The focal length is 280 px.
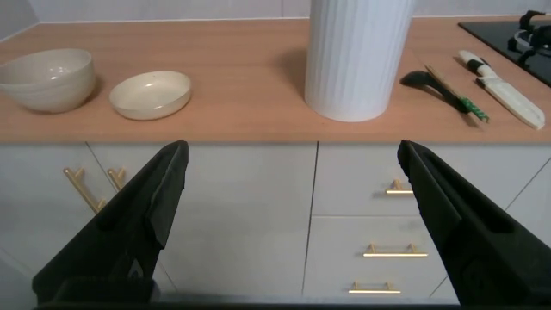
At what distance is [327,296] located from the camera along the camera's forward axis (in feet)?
3.039

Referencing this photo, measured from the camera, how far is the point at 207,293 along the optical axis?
3.065ft

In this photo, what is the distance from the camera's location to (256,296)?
3.096 ft

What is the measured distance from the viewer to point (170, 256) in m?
0.742

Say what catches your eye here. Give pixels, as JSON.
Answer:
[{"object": "bowl", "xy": [44, 77]}, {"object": "drawers", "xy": [396, 250]}]

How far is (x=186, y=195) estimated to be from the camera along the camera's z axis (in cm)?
54.7

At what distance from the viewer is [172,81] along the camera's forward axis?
0.522m

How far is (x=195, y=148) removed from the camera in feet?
1.499
